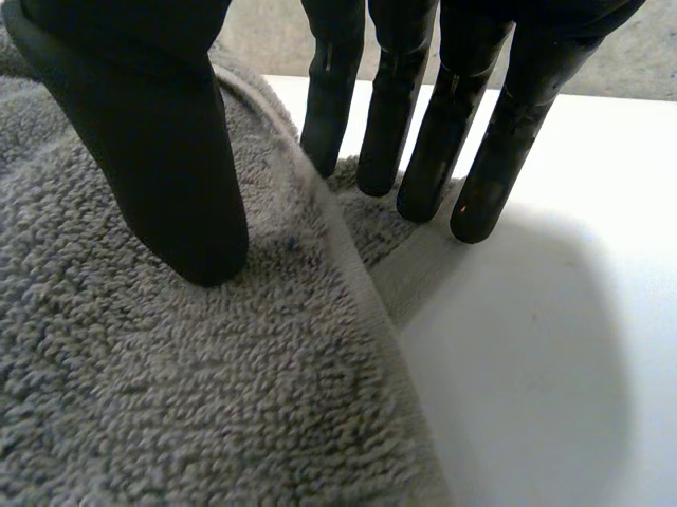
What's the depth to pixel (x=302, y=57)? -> 65.4 cm
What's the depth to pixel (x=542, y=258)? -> 26.8 cm
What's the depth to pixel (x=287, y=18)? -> 64.0 cm
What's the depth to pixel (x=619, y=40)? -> 43.4 cm
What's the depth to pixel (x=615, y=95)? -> 45.4 cm
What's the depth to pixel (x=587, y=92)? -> 46.6 cm
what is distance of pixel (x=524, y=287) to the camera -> 25.0 cm
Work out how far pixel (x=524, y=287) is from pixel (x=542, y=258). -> 3.2 cm
